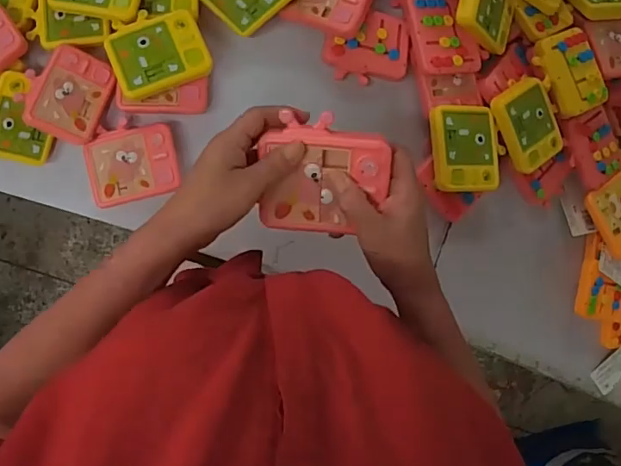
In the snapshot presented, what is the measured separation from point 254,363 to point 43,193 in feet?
1.51

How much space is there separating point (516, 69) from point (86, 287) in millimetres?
590

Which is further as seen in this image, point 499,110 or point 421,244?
point 499,110

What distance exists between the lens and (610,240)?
0.68 meters

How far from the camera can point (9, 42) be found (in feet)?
1.68

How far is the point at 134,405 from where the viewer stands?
0.22 m

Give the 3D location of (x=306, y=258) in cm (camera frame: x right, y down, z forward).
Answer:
(-0.5, 3.1, 64.3)

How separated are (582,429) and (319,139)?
1.58 meters

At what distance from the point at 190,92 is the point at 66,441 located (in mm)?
462

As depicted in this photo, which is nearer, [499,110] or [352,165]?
[352,165]

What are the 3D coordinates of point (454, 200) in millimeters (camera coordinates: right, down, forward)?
(188, -46, 668)

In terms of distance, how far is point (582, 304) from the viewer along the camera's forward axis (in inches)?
26.90

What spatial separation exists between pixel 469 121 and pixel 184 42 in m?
0.34

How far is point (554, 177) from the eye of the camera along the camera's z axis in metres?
0.69

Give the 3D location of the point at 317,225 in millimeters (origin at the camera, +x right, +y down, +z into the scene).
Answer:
(6, -6, 442)

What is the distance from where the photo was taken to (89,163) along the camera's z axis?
574mm

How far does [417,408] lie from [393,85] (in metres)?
0.47

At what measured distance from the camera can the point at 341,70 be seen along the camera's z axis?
0.64 meters

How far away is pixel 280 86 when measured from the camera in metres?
0.63

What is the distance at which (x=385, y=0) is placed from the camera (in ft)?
2.12
